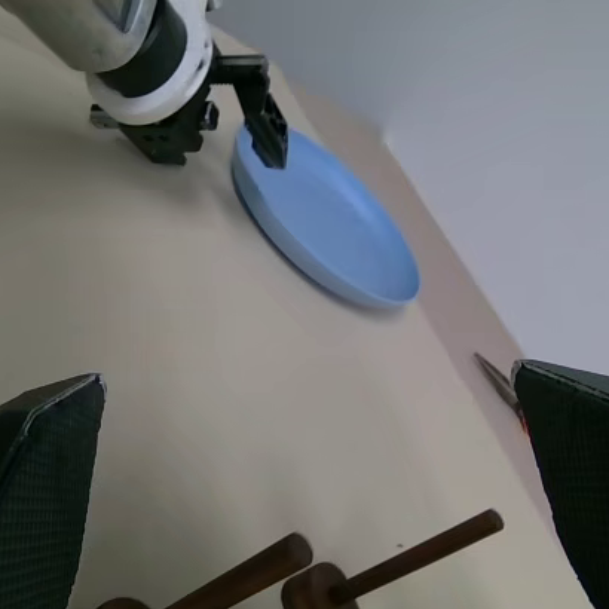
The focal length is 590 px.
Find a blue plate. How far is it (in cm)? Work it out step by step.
Location: (312, 208)
Opposite edges: (239, 135), (406, 302)
Size in pixels = √((406 - 239)² + (302 - 135)²) = 236 px
Physical size ≈ 18.2 cm
Depth = focal length × physical size / size in pixels = 590 × 18.2 / 236 = 45.5 cm
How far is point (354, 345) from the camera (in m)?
0.406
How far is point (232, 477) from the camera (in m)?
0.263
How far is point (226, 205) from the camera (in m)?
0.408
